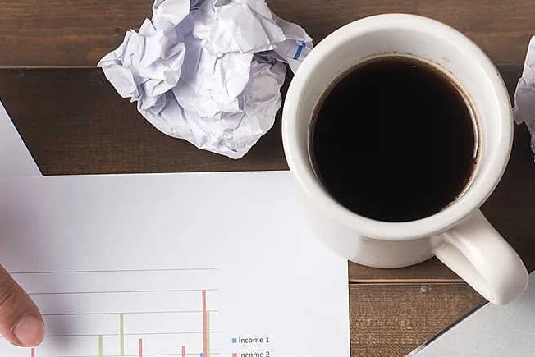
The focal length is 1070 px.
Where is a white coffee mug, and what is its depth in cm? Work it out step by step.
Position in the image: (461, 214)
Edges: (352, 24), (492, 301)
Size in pixels = √((492 − 352)² + (301 − 24)²) = 310 px
True size ≈ 10.8 cm
Depth = focal length × true size / size in pixels = 1070 × 10.8 / 310 = 37.3 cm
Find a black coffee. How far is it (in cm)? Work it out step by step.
Position in the image: (394, 139)
Edges: (344, 74), (445, 206)
Size in pixels = √((445 − 344)² + (206 − 74)²) = 166 px
True size ≈ 6.3 cm
Depth = focal length × true size / size in pixels = 1070 × 6.3 / 166 = 40.6 cm
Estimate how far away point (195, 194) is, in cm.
45.9
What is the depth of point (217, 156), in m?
0.460
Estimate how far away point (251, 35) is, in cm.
43.5
